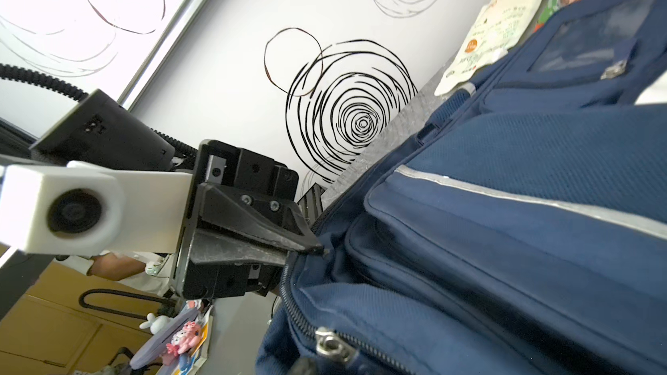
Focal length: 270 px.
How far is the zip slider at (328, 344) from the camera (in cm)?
9.6
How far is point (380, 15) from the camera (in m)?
0.555
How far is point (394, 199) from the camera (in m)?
0.183
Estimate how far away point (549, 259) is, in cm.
9.0
